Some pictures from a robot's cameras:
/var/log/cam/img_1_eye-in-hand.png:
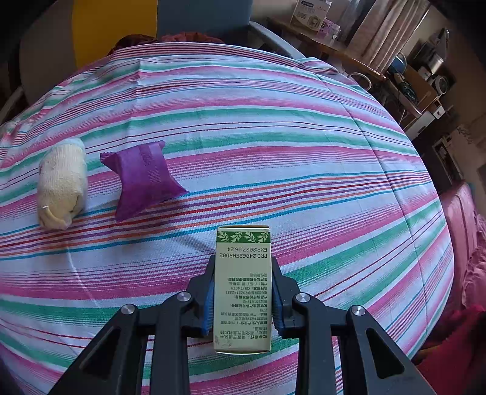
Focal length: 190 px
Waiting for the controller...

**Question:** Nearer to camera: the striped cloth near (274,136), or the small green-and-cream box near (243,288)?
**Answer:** The small green-and-cream box.

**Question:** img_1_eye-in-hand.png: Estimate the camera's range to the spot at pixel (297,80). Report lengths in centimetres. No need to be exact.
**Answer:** About 26 centimetres.

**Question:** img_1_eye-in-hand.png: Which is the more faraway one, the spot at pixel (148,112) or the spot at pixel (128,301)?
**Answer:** The spot at pixel (148,112).

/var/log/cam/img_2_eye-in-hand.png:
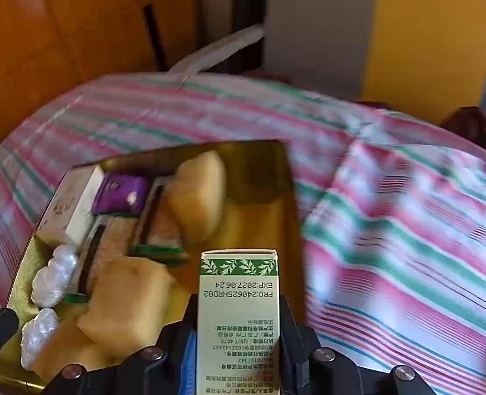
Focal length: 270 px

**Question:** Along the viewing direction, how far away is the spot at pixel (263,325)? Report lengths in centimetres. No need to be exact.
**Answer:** About 9 centimetres.

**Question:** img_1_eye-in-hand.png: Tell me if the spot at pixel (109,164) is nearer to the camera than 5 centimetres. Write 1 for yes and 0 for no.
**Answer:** 0

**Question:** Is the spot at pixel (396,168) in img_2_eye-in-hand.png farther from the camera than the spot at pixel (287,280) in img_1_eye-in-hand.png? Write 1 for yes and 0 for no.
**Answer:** 1

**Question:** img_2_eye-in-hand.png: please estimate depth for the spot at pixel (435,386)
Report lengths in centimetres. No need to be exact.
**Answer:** About 14 centimetres.

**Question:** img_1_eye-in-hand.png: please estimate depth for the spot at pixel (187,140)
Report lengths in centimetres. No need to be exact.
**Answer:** About 16 centimetres.

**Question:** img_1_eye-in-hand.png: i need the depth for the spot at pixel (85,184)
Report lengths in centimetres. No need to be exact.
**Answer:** About 11 centimetres.

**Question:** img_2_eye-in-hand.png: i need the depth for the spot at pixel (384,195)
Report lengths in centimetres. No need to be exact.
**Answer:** About 28 centimetres.

